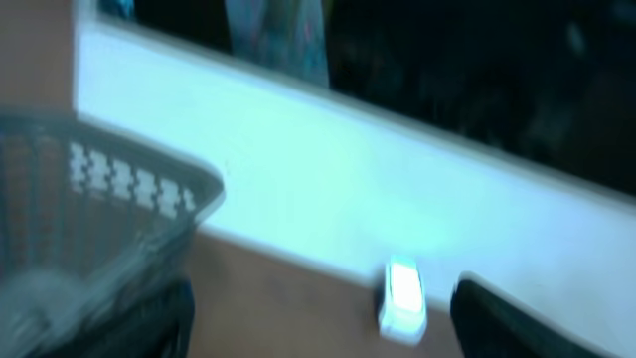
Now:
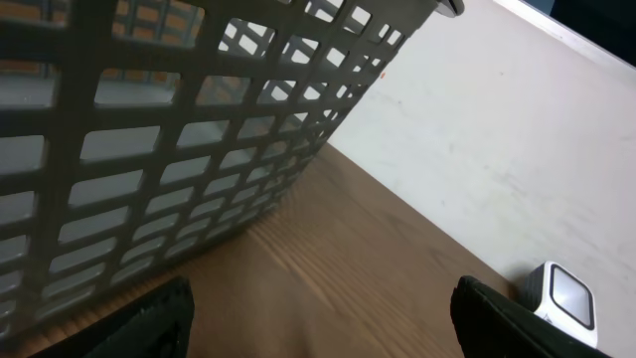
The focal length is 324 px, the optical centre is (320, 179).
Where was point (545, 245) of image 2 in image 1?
[386, 249]
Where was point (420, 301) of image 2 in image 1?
[297, 342]
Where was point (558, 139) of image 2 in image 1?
[364, 178]
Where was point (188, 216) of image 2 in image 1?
out of view
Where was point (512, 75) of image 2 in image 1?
[317, 143]
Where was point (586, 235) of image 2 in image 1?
[407, 233]
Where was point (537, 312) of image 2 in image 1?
[383, 309]
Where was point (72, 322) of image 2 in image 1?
out of view
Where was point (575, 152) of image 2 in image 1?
[378, 183]
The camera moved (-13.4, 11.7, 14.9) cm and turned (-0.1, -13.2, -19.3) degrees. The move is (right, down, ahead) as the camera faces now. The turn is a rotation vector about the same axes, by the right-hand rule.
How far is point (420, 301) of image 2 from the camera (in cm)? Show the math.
Match in image 1: (297, 342)
Lens distortion: small
Corrected for the turn = (297, 342) rotated by (0.1, 13.2, 19.3) degrees = (318, 336)
Shift in x = 318 - 420 = -102 px
Pixels from centre = 318 - 320 = -2 px
Depth = (focal length · move right - pixels from centre · move ahead) / shift = (324 · (-13.4) - (-2) · 14.9) / (-102) = (-4341.6 - (-29.8)) / (-102) = -4311.8 / (-102) = 42.3 cm
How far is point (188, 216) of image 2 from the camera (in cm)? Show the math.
Match in image 1: out of view, so can't triangulate
Depth by eye ≈ 19.5 cm
